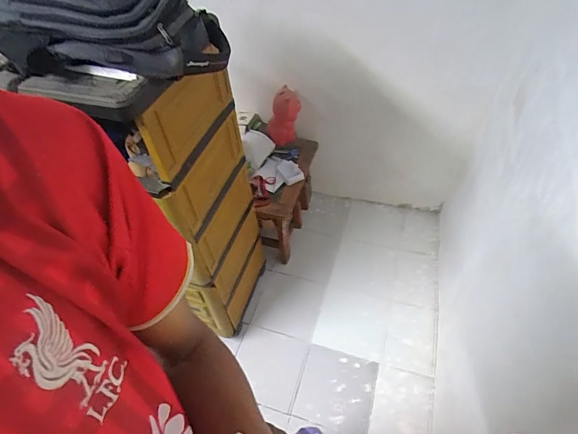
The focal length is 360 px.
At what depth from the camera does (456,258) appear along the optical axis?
1.81 meters

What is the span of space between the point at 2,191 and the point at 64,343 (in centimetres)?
8.3

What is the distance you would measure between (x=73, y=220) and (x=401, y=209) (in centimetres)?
206.4

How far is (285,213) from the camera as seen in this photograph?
1554 millimetres

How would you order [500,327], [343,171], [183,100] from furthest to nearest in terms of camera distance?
[343,171] → [500,327] → [183,100]

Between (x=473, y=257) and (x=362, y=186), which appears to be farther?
(x=362, y=186)

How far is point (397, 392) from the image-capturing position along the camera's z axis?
142.4 centimetres

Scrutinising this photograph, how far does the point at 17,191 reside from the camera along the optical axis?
176mm

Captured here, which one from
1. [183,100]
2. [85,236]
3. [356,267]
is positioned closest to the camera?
[85,236]

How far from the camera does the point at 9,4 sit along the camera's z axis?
632mm

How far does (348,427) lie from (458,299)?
748 millimetres

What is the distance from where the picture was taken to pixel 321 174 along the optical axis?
82.98 inches

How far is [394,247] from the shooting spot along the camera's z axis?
1951 mm

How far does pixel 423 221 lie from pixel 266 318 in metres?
1.05

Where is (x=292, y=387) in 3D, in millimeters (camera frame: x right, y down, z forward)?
(16, 694, 1459)

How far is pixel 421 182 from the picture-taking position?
2.03m

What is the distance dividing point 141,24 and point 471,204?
180.6 cm

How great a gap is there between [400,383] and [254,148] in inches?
47.34

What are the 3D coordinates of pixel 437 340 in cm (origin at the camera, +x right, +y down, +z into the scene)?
(64.4, 53.2, 154.6)

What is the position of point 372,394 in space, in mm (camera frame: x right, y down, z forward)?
(331, 703, 1422)

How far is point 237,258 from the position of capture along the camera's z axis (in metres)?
1.43

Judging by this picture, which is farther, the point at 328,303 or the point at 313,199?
the point at 313,199

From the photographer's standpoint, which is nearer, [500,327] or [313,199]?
[500,327]
